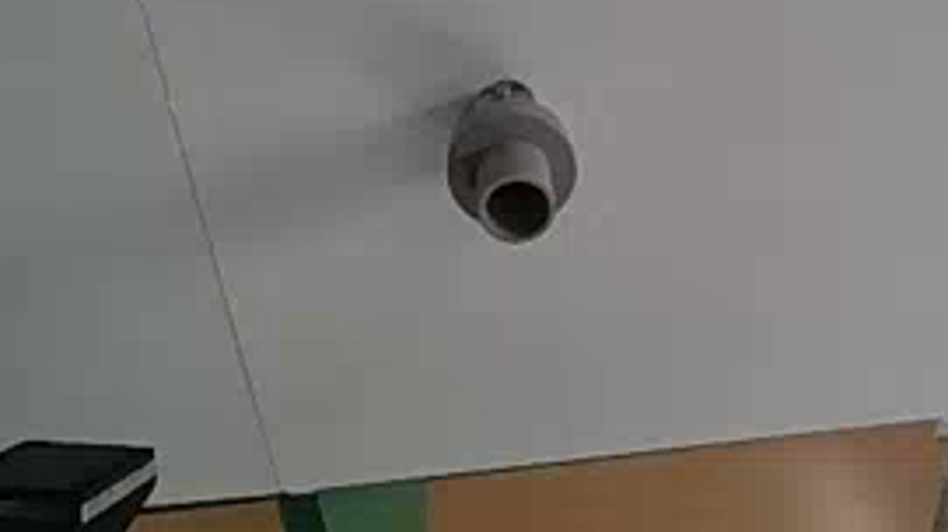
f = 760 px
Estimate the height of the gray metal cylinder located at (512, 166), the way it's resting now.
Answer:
Around 114 mm
